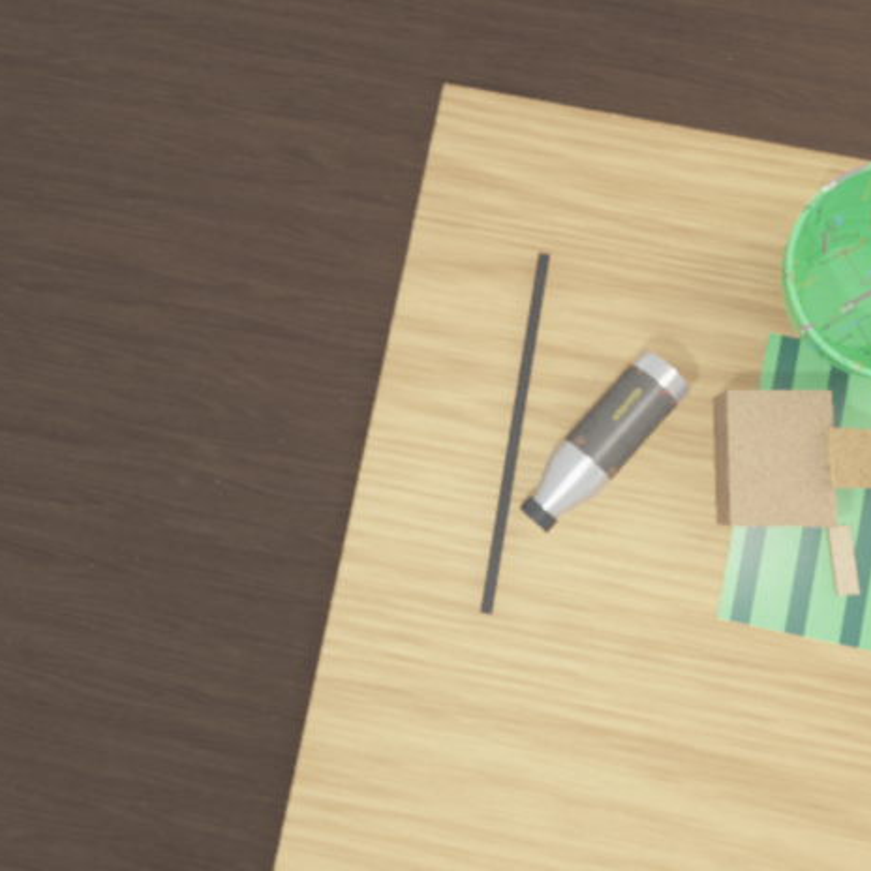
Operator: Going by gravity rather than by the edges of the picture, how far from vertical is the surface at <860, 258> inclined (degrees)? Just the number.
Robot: 90
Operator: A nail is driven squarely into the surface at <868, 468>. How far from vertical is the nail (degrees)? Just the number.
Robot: 34
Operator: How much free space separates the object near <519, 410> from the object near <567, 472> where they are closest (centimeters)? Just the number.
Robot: 1.4
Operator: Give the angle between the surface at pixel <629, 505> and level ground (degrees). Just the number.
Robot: 0
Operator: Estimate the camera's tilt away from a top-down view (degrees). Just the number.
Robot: 7
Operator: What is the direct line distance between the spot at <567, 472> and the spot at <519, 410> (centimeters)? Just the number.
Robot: 7.5
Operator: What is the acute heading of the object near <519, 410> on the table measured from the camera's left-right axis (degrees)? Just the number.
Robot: 80
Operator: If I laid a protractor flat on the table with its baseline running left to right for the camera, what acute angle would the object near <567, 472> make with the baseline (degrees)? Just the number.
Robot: 48
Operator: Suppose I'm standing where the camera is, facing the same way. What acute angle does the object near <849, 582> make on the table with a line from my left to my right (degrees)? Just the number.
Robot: 84
